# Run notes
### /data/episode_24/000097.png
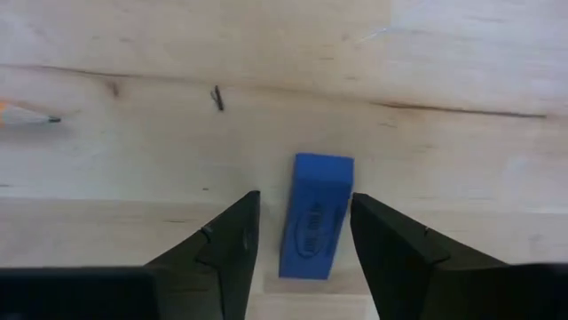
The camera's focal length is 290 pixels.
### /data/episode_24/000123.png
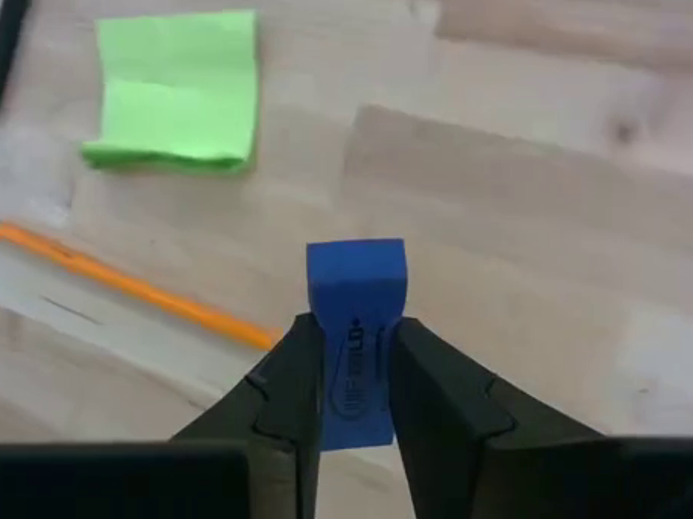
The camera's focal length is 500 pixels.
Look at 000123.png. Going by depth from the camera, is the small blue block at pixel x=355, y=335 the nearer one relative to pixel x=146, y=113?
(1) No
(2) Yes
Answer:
(2)
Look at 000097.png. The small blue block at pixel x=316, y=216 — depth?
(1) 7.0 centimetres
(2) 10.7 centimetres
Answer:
(2)
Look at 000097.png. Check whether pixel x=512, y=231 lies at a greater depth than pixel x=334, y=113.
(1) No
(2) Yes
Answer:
(2)
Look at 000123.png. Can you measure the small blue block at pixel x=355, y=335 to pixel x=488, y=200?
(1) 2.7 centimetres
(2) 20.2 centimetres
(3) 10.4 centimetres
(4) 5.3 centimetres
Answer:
(3)
